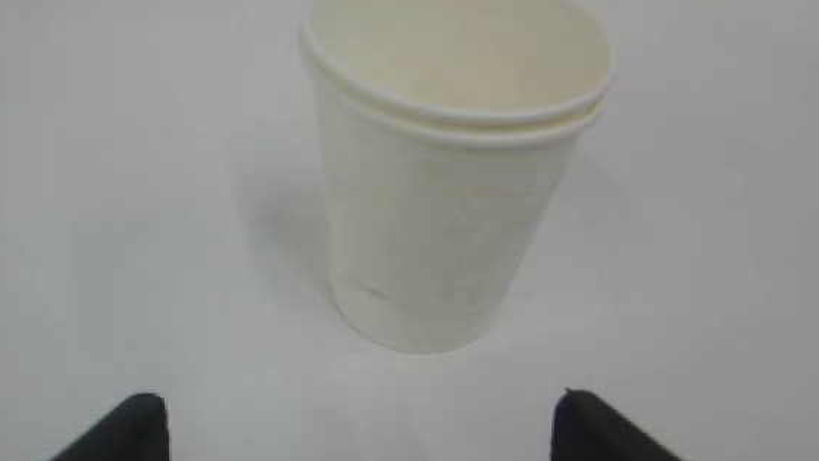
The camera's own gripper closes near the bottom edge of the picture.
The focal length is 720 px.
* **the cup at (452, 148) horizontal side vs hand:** right
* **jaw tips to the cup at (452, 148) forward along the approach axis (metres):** 0.042
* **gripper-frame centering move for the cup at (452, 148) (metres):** 0.018 to the right and 0.041 up
